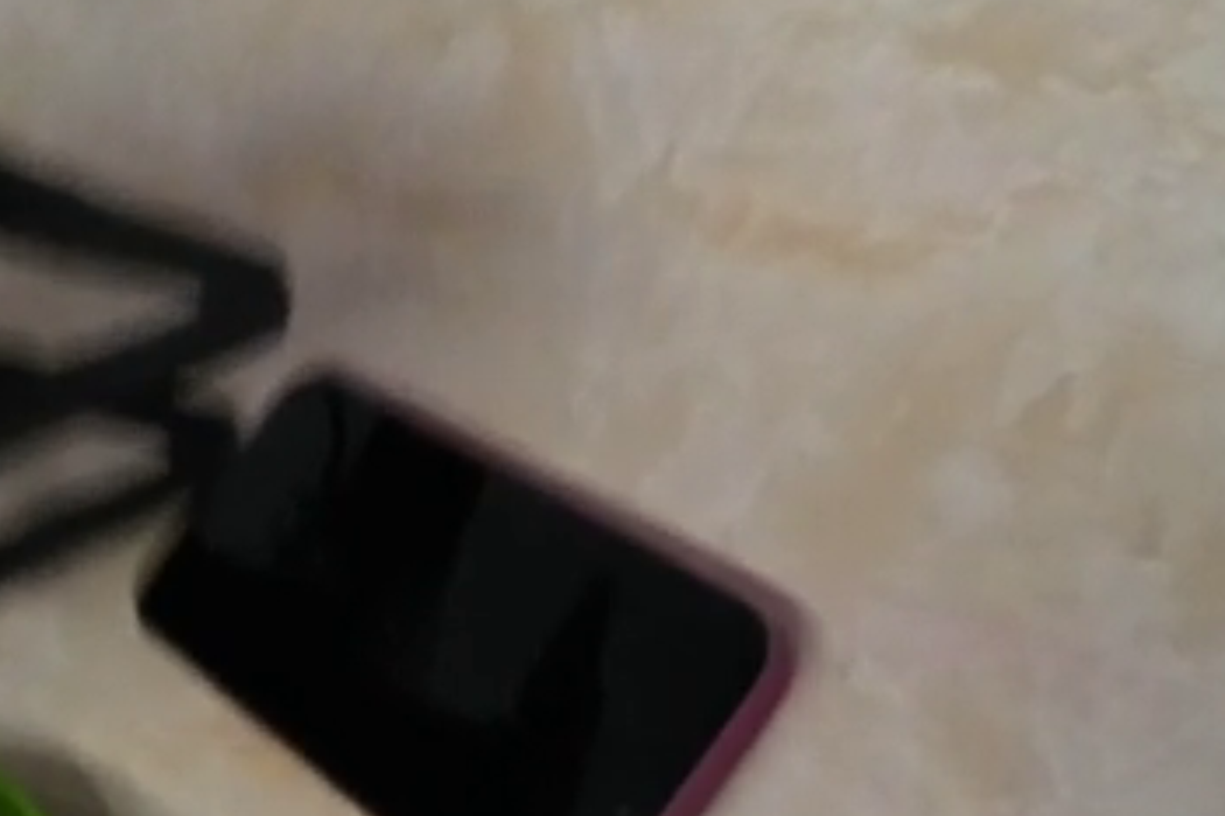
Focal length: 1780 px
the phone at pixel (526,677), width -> 71mm
